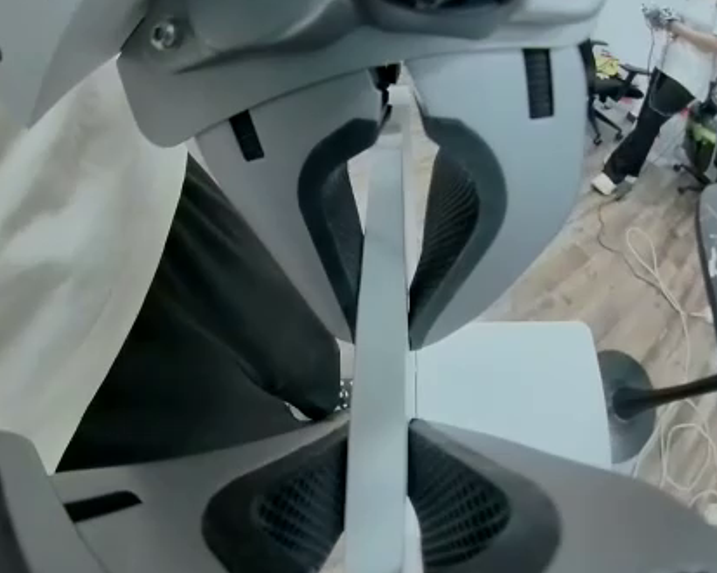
How much distance separates the camera from the spot at pixel (x=415, y=148) (m)? A rough figure will do. Reply in plain English.

The spot at pixel (x=415, y=148) sits about 1.45 metres away.

Now determine: the spot at pixel (x=495, y=139) or the spot at pixel (x=568, y=309), which is farther from the camera? Reply in plain English.

the spot at pixel (x=568, y=309)

the spot at pixel (x=533, y=179) further than 0.2 metres from cam
Yes or no?

no

Which is nearer to the camera, would you say: the spot at pixel (x=452, y=316) or the spot at pixel (x=570, y=250)? Reply in plain English.

It's the spot at pixel (x=452, y=316).

Is the spot at pixel (x=391, y=311) more than 0.05 metres from where the picture was taken? Yes or no?

yes

